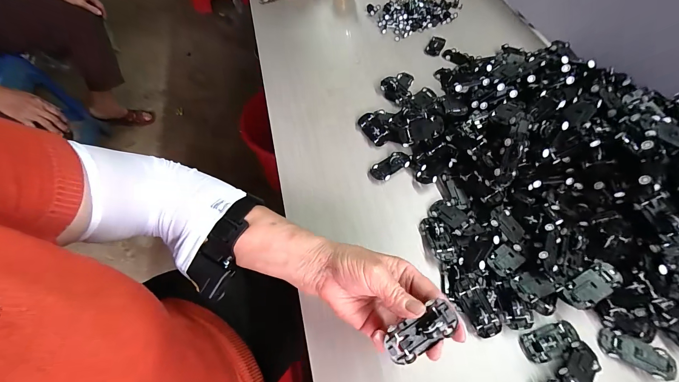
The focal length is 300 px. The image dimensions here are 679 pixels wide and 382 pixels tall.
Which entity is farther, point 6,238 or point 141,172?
point 141,172

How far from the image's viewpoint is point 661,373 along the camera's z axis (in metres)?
0.31

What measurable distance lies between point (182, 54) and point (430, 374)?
1.90 metres

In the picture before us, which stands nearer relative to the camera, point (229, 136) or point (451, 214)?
point (451, 214)

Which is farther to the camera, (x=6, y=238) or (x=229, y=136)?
(x=229, y=136)

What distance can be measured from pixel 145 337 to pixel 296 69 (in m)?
0.55

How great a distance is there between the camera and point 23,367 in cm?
14.6

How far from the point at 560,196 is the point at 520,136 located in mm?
101

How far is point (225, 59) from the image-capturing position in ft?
5.24

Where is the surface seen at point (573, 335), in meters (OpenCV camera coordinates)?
(0.261, 0.162, 0.334)

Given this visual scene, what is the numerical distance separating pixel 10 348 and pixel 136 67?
1686 mm

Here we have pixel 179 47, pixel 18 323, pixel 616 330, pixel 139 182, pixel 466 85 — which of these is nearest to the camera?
pixel 18 323

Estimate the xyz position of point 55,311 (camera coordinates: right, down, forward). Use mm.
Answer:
(-158, 67, 166)

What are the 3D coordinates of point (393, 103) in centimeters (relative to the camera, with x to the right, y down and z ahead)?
(9.4, -15.3, 52.2)

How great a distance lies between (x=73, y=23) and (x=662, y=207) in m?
1.69

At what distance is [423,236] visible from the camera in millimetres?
397

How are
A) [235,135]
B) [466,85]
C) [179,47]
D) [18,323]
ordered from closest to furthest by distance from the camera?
[18,323] → [466,85] → [235,135] → [179,47]

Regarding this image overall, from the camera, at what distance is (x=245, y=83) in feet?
4.88

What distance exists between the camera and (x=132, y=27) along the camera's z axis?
1.46 metres

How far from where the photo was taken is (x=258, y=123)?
96.7 centimetres

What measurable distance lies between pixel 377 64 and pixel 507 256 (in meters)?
0.41

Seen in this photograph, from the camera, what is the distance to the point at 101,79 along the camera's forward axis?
123.0cm

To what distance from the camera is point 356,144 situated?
47.6cm
